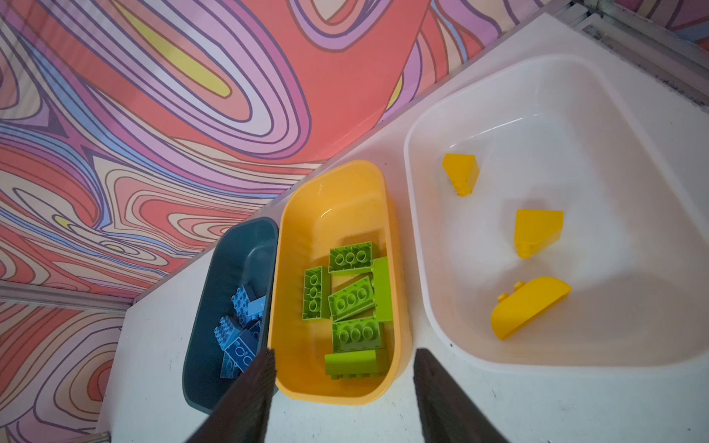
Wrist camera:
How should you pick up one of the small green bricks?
Grip opposite sides gently, then lift straight up
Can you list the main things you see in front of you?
Three bins, toy blocks, a patterned backdrop
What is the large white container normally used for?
Holding and sorting items
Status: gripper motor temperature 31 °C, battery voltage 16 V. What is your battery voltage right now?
My battery voltage is 16 V.
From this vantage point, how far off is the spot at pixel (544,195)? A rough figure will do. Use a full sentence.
Judging by eye, the spot at pixel (544,195) is 24 centimetres from the camera.
